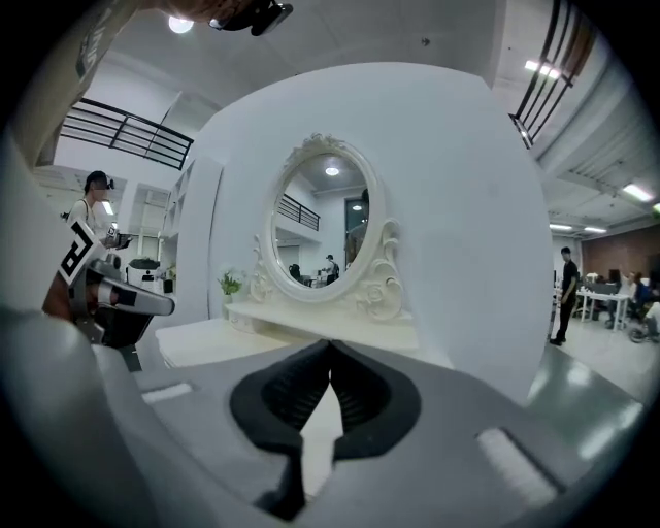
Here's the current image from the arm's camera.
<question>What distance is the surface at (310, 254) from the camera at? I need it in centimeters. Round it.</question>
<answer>Roughly 64 centimeters from the viewpoint.</answer>
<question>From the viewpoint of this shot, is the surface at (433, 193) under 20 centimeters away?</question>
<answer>no</answer>
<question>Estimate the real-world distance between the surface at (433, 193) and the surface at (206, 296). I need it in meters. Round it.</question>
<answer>Approximately 1.53 meters.</answer>
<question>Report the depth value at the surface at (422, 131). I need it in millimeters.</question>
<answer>448 millimeters from the camera.</answer>
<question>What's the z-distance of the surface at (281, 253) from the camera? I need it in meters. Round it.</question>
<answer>That's 0.70 meters.</answer>
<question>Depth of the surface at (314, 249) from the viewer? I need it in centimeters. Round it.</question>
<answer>Close to 64 centimeters.</answer>
